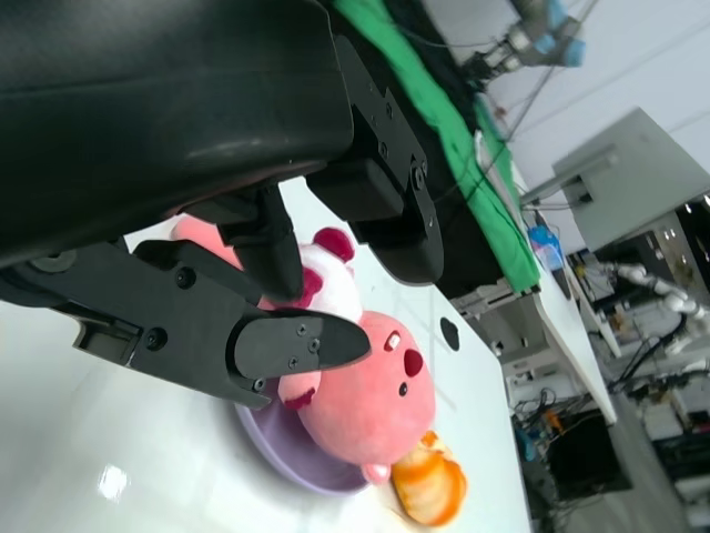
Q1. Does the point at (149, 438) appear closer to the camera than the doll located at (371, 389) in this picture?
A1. Yes.

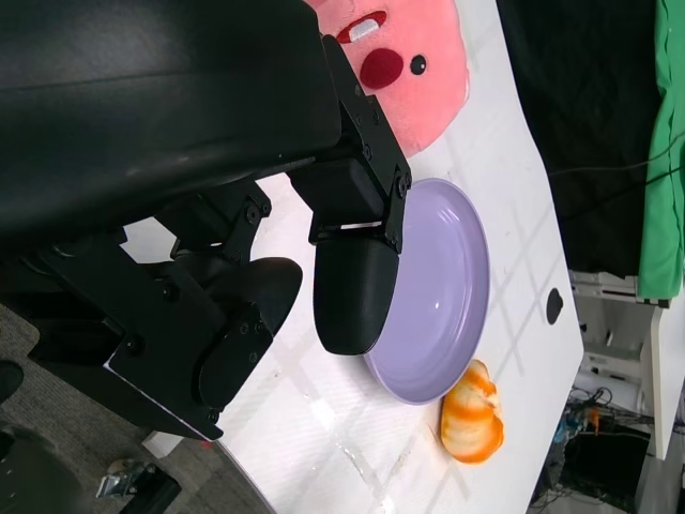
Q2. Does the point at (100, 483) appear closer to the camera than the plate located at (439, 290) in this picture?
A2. No.

